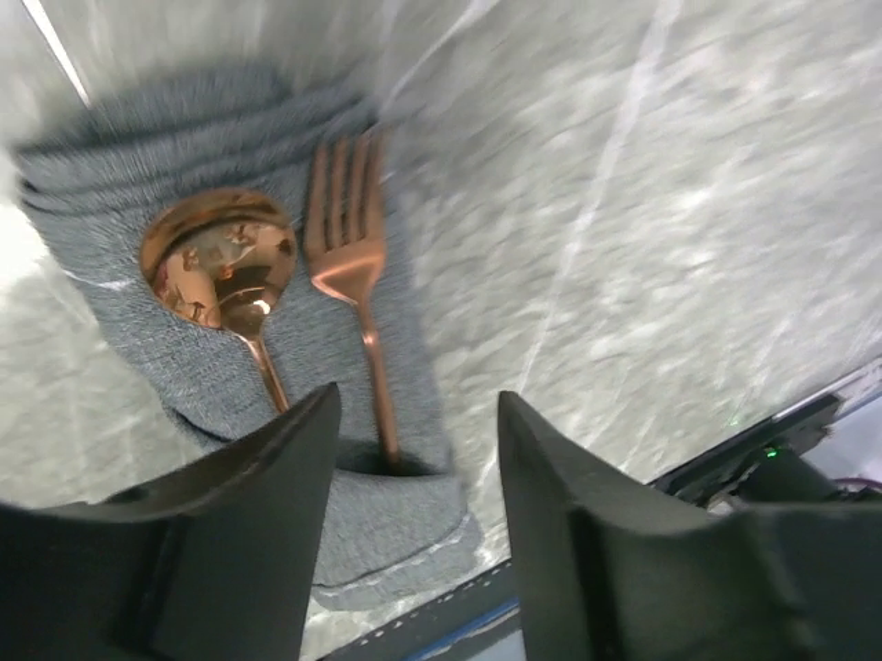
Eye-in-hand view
How far in front of the end effector tip, along its axis, is the copper fork? Roughly is fine.
approx. 2in
The grey cloth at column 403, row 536: nearer than 2in to the end effector's fingertips? Return a boolean.
false
How far apart sideways are the gripper tips and the copper fork, and in what direction? Roughly is fine.
left 1in
Which way should the end effector shift to line up with the shiny copper-coloured spoon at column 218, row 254, left or right?
left
Going 0.33in along the direction the fingers point: short of the shiny copper-coloured spoon still? Return a boolean.
true
